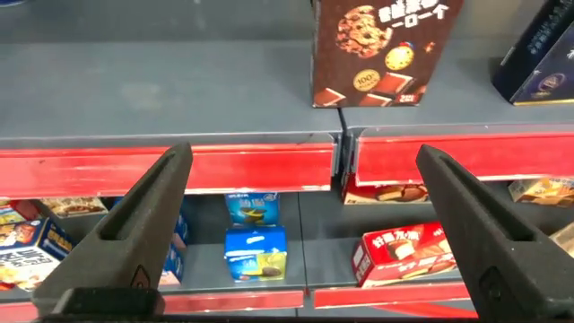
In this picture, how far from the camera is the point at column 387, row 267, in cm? Depth: 46.7 cm.
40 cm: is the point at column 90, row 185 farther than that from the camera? no
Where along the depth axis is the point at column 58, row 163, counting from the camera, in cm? It's about 21.9 cm away.
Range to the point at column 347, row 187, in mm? About 606 mm.
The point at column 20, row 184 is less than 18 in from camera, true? yes
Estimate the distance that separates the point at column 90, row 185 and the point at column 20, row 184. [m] About 0.052 m, straight-line.
